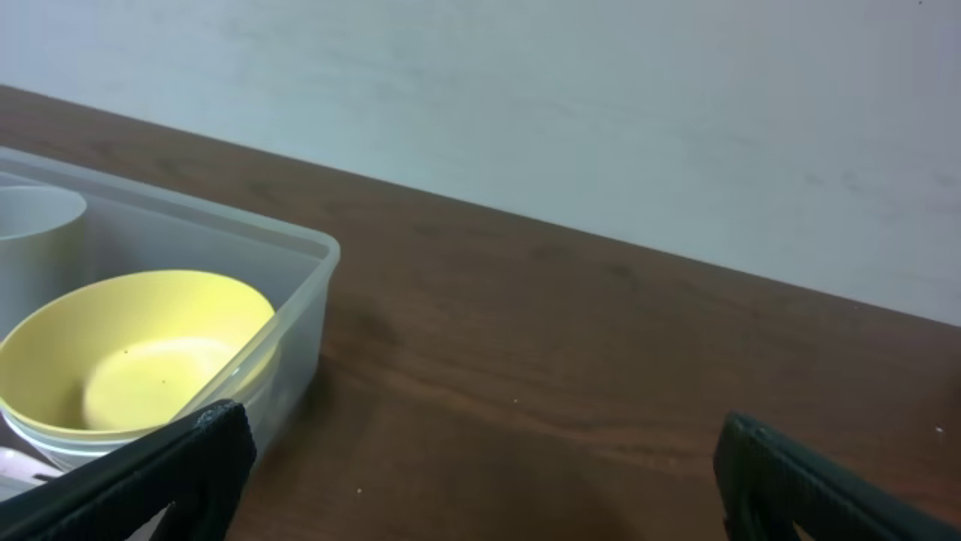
Relative to the jaws, the side-to-side position of the yellow bowl near (135,361) is 18.3 centimeters to the left.
Only counting the approach direction, the yellow bowl near (135,361) is forward of the fingertip plane by 14.2 centimeters.
